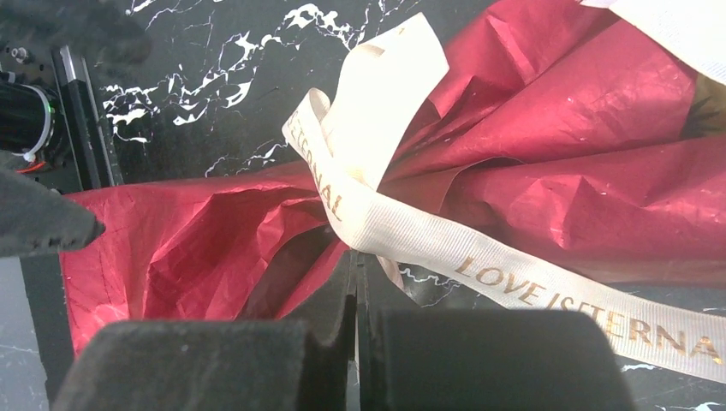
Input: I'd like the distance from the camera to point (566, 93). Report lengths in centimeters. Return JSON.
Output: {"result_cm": 14.1}
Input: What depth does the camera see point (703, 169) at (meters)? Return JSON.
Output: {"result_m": 0.108}
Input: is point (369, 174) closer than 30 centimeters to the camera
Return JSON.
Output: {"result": true}
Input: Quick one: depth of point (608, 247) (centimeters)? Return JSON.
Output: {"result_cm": 11.8}
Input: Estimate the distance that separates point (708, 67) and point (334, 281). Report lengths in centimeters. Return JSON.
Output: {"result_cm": 13.6}
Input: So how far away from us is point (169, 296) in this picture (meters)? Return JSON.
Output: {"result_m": 0.194}
